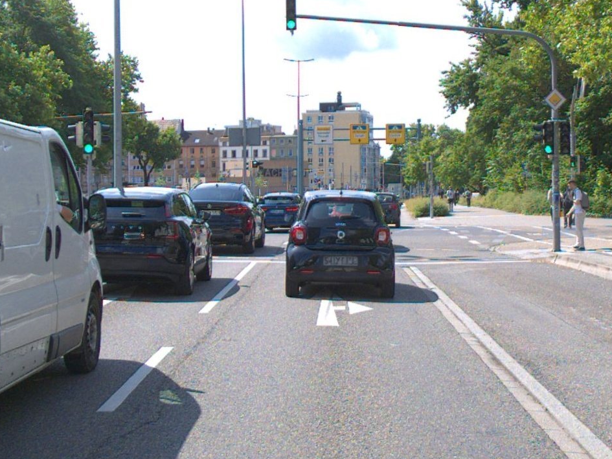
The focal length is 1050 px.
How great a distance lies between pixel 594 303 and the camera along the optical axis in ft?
44.1

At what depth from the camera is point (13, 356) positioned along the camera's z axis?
6.57 metres

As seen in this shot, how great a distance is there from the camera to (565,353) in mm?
9598

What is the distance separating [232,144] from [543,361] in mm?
48826

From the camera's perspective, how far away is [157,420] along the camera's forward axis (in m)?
6.95

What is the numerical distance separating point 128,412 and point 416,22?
2124cm

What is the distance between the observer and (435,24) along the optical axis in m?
26.9

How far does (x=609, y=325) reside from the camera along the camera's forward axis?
11.2 metres

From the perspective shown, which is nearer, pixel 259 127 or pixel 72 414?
pixel 72 414

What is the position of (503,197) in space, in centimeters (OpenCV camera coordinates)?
(1407, -217, 7387)

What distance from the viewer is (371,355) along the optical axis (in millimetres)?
9429

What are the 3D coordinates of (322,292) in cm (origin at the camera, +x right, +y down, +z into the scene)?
(24, 90, 1552)

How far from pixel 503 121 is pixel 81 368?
204ft

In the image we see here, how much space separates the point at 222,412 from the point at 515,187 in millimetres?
67005

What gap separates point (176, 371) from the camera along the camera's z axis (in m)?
8.57

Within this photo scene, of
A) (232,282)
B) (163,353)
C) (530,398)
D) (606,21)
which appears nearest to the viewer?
(530,398)

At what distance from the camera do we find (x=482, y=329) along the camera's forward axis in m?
11.5

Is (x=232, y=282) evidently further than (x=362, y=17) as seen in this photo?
No

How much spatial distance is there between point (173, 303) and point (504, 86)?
2051 inches

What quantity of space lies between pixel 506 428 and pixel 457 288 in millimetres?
9545

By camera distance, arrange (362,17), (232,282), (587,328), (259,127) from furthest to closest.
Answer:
(259,127) > (362,17) > (232,282) > (587,328)

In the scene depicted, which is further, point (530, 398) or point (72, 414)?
point (530, 398)

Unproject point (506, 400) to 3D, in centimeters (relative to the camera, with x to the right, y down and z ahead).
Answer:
(146, 118, 757)
